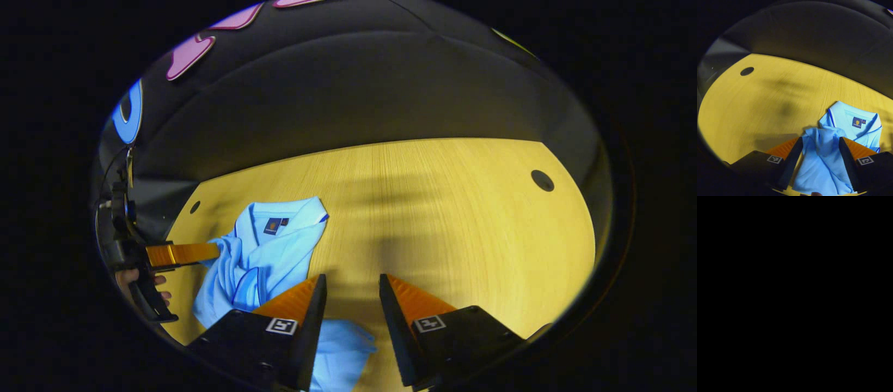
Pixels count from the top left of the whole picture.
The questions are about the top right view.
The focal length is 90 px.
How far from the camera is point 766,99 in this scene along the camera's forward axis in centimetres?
20.9

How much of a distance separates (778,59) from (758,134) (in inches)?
11.98

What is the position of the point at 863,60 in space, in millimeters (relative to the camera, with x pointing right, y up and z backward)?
(177, 126, -165)

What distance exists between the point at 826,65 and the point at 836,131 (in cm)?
23.0

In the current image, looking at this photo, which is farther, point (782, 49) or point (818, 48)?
point (782, 49)

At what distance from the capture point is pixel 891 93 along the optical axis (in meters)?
0.184

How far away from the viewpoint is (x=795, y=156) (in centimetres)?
9.9

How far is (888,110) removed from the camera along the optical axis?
17.5cm

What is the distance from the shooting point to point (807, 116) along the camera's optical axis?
0.599 feet

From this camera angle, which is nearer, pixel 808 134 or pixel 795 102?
pixel 808 134

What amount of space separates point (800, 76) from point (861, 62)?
194 millimetres

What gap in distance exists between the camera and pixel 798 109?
195 mm

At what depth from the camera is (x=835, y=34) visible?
14.2 cm

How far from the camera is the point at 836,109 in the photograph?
189 mm

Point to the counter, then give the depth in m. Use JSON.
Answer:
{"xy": [757, 108], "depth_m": 0.193}

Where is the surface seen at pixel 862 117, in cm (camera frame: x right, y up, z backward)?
(17.6, -6.1, -17.5)

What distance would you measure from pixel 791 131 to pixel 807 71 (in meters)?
0.214

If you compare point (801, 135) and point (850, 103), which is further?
point (850, 103)
